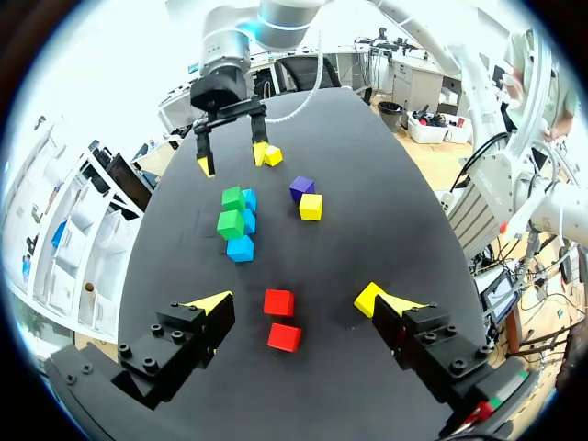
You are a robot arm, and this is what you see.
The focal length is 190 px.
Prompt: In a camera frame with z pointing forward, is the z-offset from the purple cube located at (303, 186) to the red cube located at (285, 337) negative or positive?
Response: negative

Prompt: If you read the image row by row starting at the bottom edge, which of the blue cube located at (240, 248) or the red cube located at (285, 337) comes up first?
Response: the red cube

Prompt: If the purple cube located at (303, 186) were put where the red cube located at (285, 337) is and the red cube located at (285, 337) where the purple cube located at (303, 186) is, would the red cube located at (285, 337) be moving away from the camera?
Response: yes

